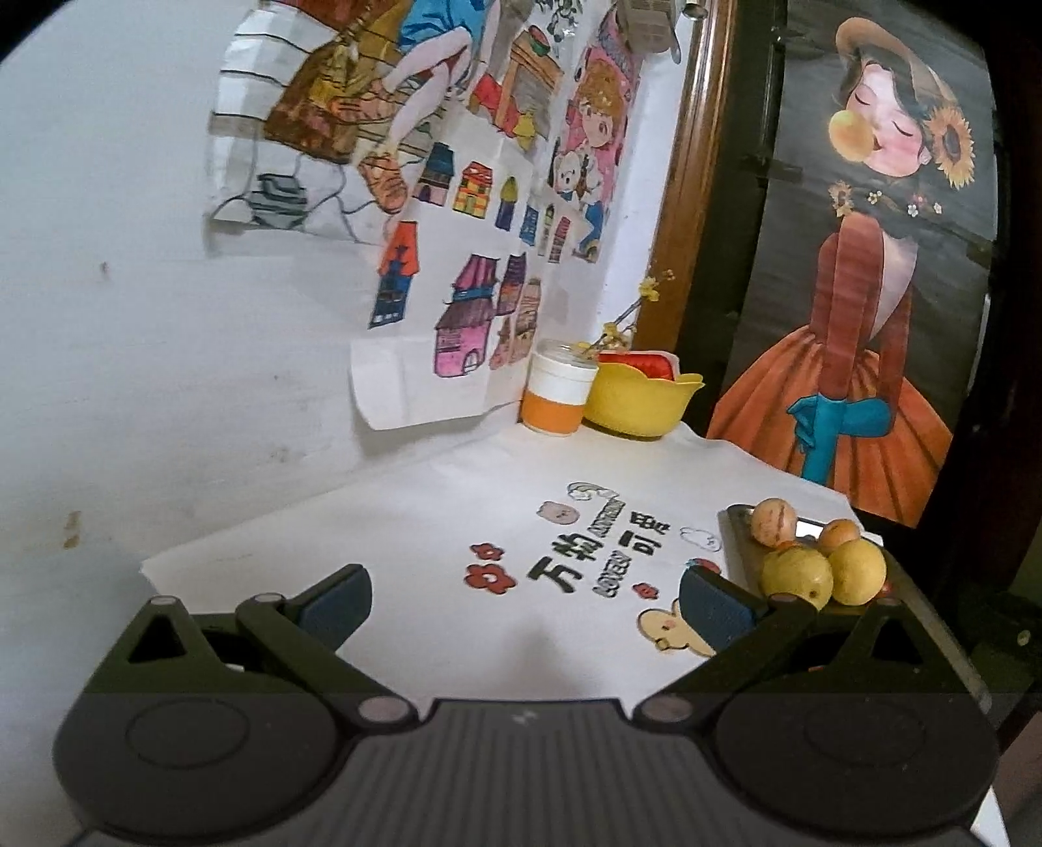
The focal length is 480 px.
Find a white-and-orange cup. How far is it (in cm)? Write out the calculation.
Position in the image: (562, 374)
Endpoints: (528, 380), (587, 398)
Size in pixels = sqrt((587 - 528)^2 + (398 - 380)^2) = 62 px
Real size ≈ 7.6 cm
Distance from the camera = focal length * real size / size in pixels = 480 * 7.6 / 62 = 58.8 cm
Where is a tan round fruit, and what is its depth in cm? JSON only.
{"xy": [772, 522], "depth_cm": 40.8}
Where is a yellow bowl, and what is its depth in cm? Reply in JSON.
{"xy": [627, 401], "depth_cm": 63.1}
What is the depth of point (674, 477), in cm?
55.9
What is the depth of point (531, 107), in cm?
38.7
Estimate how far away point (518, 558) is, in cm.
31.7
